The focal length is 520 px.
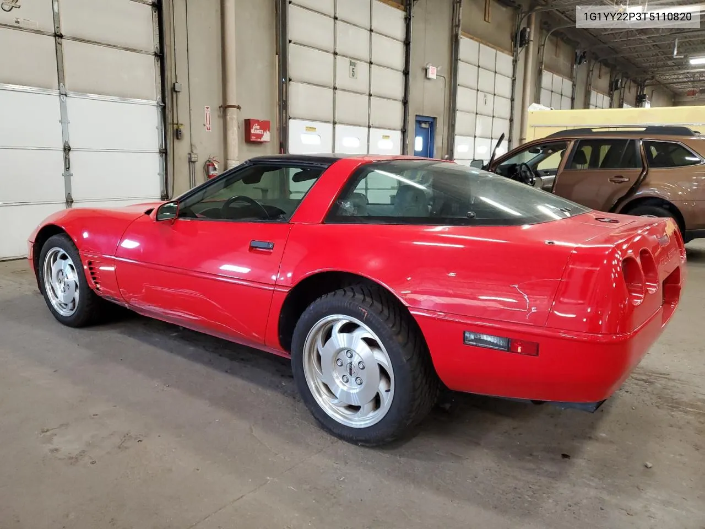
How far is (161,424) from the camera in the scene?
2.30m

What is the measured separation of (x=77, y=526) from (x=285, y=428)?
0.87 metres

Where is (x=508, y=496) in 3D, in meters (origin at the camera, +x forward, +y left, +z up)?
(1.84, -0.55, -0.82)

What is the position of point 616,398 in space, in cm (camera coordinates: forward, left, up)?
(264, -135, -68)

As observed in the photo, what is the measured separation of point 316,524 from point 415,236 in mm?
1075

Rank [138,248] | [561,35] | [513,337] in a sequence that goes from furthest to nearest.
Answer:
[561,35] → [138,248] → [513,337]

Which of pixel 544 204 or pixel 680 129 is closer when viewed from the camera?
pixel 544 204

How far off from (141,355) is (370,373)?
1.68 meters

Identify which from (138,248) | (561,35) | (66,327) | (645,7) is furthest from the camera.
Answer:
(561,35)

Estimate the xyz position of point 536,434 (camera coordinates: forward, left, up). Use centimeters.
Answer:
(229, -81, -75)

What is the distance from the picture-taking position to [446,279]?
1883mm

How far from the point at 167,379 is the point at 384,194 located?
5.02ft

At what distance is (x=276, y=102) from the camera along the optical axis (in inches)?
367

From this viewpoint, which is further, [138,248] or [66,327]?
[66,327]

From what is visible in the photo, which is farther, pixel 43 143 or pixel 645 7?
pixel 645 7

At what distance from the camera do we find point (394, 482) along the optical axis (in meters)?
1.92

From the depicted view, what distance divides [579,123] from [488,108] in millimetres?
5748

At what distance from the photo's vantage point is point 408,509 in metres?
1.76

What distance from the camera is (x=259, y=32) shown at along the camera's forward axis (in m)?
8.82

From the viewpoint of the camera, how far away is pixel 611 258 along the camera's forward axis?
1698 mm

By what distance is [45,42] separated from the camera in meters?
6.50

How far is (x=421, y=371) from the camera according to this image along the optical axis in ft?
6.56

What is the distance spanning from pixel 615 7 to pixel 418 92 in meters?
7.20
